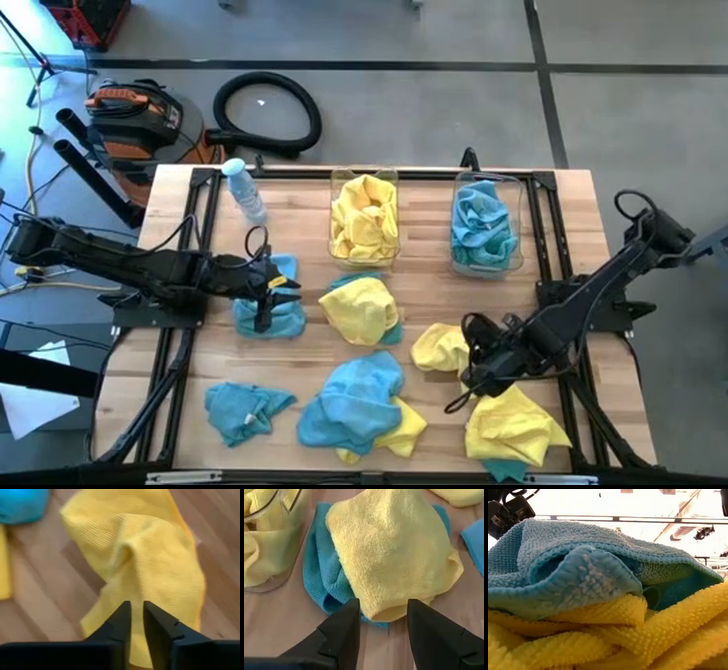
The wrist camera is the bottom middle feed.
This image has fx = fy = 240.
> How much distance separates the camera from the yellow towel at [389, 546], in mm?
222 millimetres
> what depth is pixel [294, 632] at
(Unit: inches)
8.8 inches
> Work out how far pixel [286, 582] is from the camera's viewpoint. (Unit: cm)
25.6 centimetres
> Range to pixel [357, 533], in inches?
8.8 inches
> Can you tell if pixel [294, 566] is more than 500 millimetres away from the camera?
Nope
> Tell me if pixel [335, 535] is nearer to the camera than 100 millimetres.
Nope
